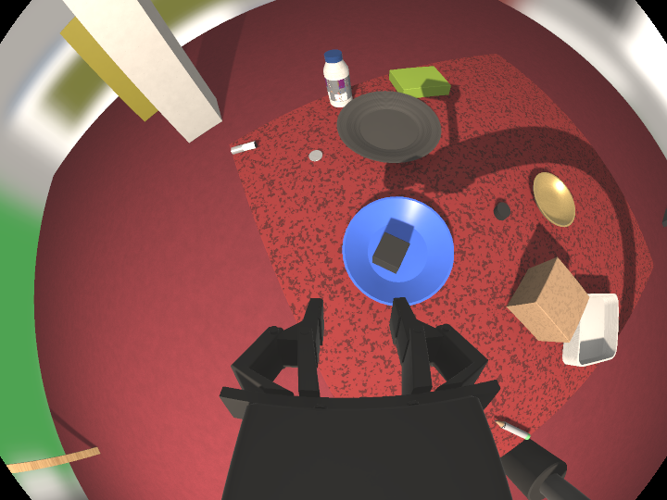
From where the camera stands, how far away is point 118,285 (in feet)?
4.10

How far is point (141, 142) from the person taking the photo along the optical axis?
1660 millimetres

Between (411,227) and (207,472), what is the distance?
161.5cm

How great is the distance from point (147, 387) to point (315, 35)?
122.94 inches

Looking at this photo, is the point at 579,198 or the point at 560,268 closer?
the point at 560,268

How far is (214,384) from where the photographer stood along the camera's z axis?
3.234 ft

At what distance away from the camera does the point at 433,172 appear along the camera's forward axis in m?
0.35

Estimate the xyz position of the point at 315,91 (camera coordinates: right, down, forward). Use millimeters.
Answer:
(-122, -1076, 1409)

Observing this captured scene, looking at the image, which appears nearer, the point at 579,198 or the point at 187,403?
the point at 579,198

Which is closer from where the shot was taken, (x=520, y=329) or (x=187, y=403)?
(x=520, y=329)

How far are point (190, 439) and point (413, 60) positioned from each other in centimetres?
292.4

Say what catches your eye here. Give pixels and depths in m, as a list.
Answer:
- cube (390, 253): 0.287 m
- battery (244, 147): 0.406 m
- pen (513, 430): 0.214 m
- plate (419, 260): 0.314 m
- cap (501, 211): 0.302 m
- box (549, 302): 0.205 m

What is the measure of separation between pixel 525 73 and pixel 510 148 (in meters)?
2.15

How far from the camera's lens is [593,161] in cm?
30.5

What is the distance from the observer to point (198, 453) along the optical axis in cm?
87.8

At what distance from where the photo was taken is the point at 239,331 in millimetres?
1043

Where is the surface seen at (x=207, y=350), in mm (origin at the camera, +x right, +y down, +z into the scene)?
(-628, 503, 1039)

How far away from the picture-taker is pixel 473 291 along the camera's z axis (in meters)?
0.29
